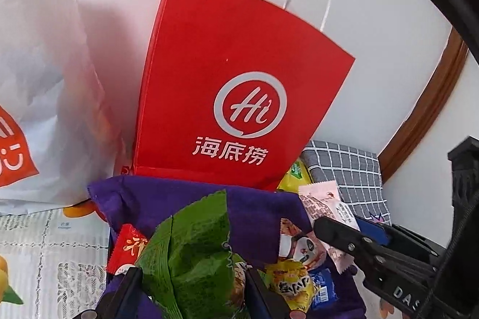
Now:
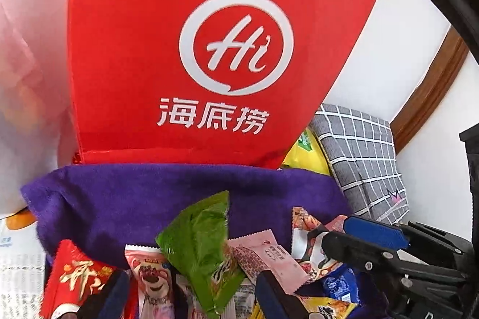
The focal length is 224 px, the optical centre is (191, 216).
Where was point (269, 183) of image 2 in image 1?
[266, 201]
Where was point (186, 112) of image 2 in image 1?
[212, 147]
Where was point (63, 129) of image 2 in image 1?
[118, 147]
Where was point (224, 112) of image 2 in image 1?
[237, 148]
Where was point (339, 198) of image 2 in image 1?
hidden
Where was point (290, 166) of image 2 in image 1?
[283, 190]
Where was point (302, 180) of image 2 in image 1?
[291, 201]
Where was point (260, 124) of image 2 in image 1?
[261, 158]
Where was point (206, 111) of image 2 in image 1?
[225, 147]
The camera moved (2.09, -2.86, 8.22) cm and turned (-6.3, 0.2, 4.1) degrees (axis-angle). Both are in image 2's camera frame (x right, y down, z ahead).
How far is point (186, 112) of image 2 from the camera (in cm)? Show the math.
In image 1: (212, 147)
Lens distortion: too large to triangulate
Depth ≈ 16.3 cm
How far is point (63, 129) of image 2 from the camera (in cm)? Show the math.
In image 1: (118, 147)
Lens distortion: too large to triangulate
Depth ≈ 18.1 cm
